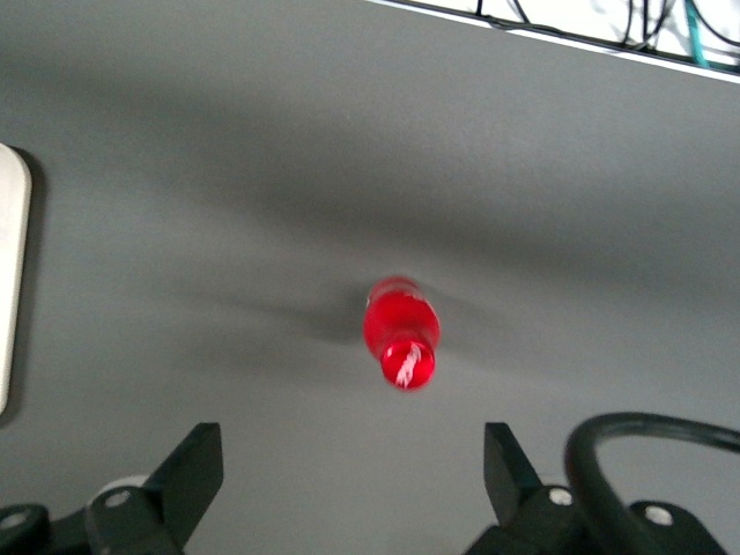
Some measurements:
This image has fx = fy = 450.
Query: which direction does the small red coke bottle need to be dragged to reach the power strip, right or left?
Result: Left
Query: To land on the small red coke bottle, should the power strip move up or down on screen?
Result: Down
Query: compared to the power strip, is the small red coke bottle farther from or closer to the camera?
Result: Closer
